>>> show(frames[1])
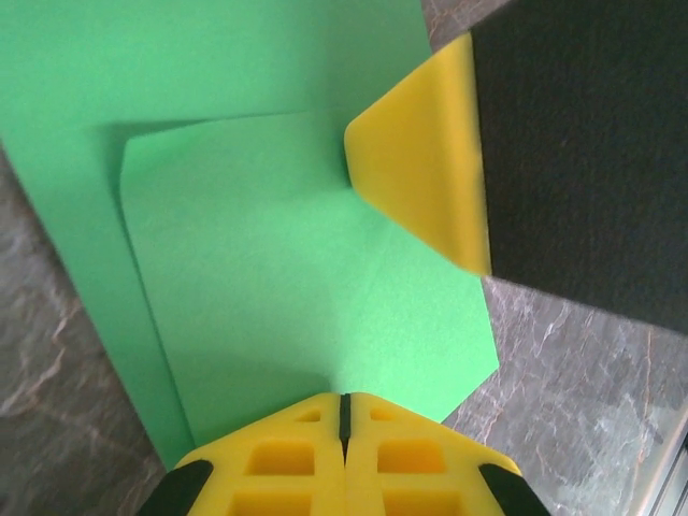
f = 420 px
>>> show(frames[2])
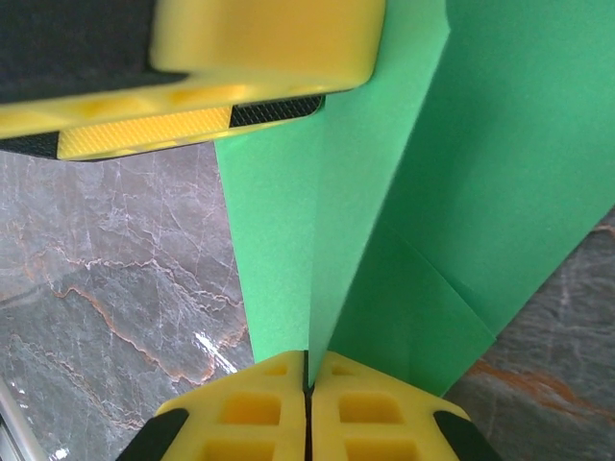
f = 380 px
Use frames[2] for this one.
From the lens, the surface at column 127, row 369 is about 15.2 cm away.
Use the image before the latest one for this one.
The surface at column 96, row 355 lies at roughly 6.8 cm from the camera.
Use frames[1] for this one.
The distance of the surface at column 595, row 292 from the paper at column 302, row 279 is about 5.3 cm.
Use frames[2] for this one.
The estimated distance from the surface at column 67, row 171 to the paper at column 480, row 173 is 17.4 cm.
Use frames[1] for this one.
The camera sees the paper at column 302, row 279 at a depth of 8.9 cm.
